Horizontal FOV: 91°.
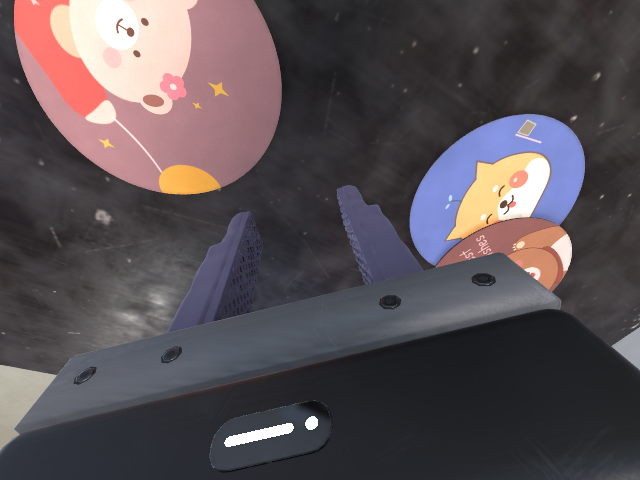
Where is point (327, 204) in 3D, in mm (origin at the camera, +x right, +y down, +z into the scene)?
(6, -31, 271)

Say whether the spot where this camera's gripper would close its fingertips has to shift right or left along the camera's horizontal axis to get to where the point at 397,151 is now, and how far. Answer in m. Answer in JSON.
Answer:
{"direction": "right", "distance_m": 0.075}

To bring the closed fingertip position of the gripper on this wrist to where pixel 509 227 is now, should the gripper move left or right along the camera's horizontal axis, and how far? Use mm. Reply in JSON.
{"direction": "right", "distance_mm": 194}

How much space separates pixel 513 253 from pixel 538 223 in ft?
0.122

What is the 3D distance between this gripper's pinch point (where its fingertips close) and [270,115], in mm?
89

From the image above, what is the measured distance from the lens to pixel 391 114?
9.22 inches

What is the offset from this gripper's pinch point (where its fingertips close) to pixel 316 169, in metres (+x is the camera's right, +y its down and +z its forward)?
(0.010, -0.044, 0.067)

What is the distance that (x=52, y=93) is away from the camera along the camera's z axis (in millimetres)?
203

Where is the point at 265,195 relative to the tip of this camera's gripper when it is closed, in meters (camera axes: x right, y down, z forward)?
(-0.033, -0.024, 0.075)

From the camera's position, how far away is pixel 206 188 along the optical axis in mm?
249

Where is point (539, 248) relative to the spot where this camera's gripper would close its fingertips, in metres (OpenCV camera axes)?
(0.237, 0.022, 0.134)

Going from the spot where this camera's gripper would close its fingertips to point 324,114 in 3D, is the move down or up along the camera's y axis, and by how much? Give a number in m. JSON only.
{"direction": "up", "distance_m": 0.079}

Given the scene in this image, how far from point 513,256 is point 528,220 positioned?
0.142 feet

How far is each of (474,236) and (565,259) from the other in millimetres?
119

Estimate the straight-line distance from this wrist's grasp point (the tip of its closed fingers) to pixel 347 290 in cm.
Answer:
11.3

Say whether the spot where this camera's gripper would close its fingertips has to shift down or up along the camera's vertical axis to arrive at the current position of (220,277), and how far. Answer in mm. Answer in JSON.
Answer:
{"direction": "down", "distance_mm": 27}

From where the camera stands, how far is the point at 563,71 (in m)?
0.230

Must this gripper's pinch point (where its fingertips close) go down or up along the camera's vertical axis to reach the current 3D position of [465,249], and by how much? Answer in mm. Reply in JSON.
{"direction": "down", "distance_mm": 22}

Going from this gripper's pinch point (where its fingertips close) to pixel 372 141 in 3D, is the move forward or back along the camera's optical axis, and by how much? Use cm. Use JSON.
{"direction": "forward", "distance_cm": 5.9}

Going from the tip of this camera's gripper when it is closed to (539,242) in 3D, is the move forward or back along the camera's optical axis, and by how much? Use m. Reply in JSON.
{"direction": "forward", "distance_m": 0.130}
